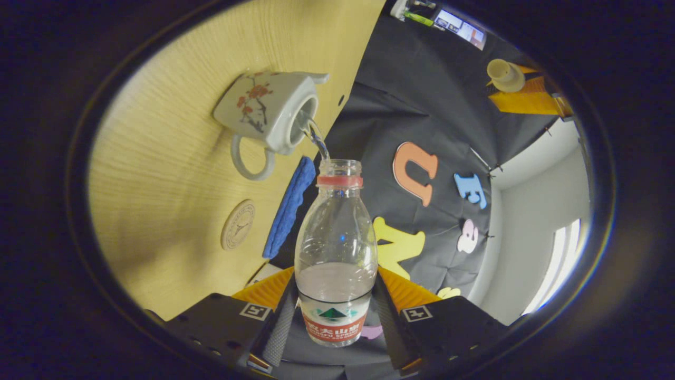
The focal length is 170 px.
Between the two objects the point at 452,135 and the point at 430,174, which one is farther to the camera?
the point at 452,135

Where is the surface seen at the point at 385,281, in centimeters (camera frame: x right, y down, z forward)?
(3.4, 7.4, 10.8)

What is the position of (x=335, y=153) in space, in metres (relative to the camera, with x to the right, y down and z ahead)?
(-0.018, -0.213, 0.774)

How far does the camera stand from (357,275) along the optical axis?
0.323 feet

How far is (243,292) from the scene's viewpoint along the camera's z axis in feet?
0.268

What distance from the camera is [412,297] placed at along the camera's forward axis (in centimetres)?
8.1

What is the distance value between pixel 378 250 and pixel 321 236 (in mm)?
666

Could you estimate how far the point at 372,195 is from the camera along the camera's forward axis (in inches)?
29.77

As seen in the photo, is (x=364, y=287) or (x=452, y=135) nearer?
(x=364, y=287)

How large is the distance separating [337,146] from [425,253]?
762mm

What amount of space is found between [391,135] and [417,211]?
0.490m

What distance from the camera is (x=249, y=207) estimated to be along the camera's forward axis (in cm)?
28.6

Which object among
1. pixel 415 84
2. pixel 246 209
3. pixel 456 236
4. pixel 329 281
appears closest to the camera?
pixel 329 281

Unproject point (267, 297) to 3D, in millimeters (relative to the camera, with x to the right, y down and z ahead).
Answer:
(-47, 76, 82)

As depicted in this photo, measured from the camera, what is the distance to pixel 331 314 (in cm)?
9.3

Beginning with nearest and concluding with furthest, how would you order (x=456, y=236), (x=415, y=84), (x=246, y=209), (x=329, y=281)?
(x=329, y=281) < (x=246, y=209) < (x=415, y=84) < (x=456, y=236)

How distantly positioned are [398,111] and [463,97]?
1.504ft

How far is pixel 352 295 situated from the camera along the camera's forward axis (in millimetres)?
95

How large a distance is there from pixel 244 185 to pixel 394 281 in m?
0.268

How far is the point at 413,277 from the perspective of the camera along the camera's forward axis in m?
0.697

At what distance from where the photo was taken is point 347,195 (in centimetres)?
11.1

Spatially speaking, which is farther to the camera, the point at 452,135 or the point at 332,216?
the point at 452,135

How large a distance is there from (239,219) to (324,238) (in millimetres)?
231
